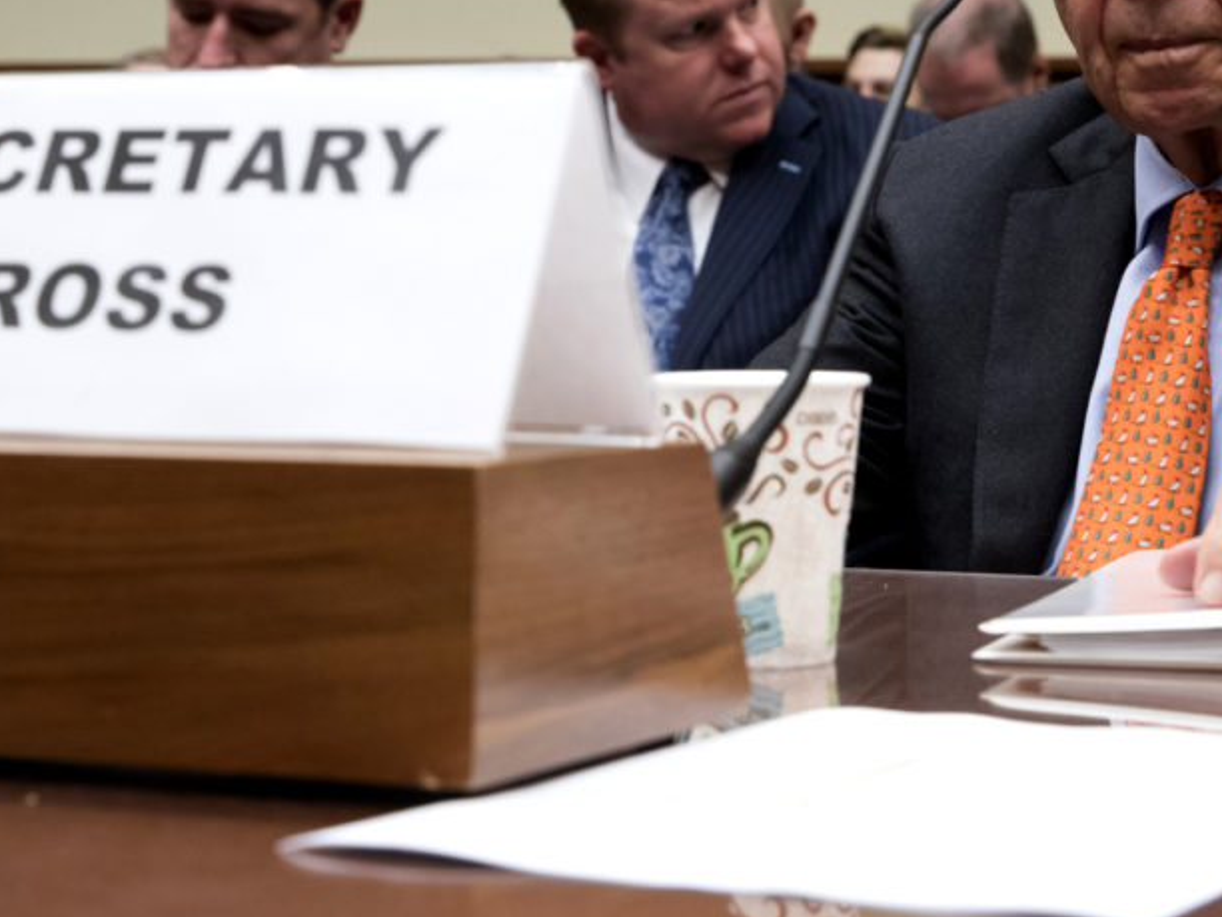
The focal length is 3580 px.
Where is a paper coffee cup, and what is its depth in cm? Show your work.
Pixel: (779, 502)
Opposite edges: (753, 370), (807, 664)
Size in the image = sqrt((807 - 753)^2 + (664 - 370)^2) = 299 px
Actual size: about 10.2 cm
Distance from the camera = focal length * actual size / size in the image = 3580 * 10.2 / 299 = 122.1 cm
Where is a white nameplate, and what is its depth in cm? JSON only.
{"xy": [168, 256], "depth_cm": 106.0}
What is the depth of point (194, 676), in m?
1.019
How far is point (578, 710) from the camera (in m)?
1.028
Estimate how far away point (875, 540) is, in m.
1.871
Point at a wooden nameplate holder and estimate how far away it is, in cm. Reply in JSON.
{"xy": [156, 598], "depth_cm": 102.0}
